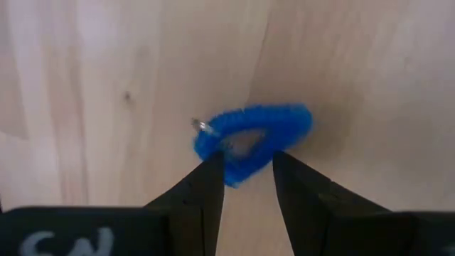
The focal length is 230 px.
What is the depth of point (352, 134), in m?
0.104
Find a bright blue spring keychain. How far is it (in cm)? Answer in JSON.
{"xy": [281, 121], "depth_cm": 10.4}
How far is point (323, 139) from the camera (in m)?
0.108
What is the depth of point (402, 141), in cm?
10.0
